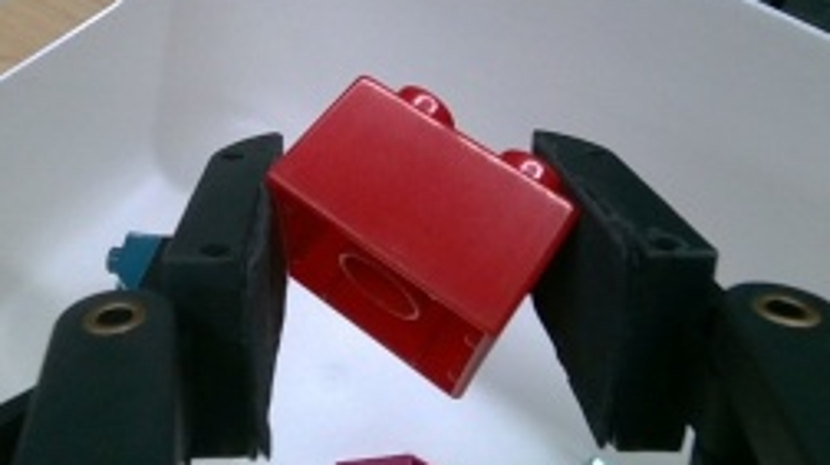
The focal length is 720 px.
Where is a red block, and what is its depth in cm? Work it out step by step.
Pixel: (423, 219)
Edge pixels: (295, 145), (523, 296)
Size in pixels = √((523 - 295)² + (296 - 145)²) = 273 px
True size ≈ 3.3 cm
Depth = focal length · true size / size in pixels = 720 · 3.3 / 273 = 8.7 cm
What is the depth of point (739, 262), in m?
0.212
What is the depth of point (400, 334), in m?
0.092
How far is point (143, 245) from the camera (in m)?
0.241
